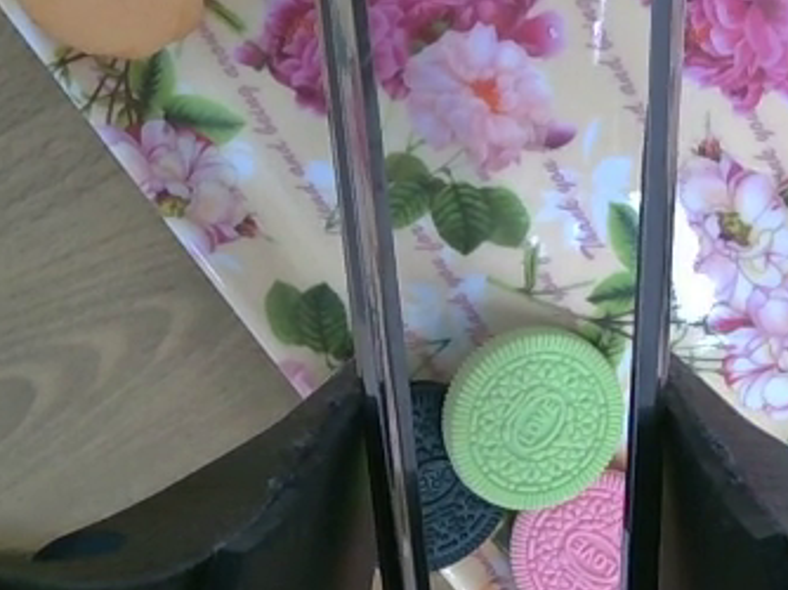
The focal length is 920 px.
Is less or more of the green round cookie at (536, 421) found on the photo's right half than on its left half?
more
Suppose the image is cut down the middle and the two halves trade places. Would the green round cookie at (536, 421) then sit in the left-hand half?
yes
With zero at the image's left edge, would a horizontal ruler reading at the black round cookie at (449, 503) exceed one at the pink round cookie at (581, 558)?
no
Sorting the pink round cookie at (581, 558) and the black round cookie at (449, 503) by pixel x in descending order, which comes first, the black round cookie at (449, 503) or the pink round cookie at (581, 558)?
the pink round cookie
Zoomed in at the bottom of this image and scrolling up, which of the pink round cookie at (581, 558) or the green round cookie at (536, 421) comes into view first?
the pink round cookie
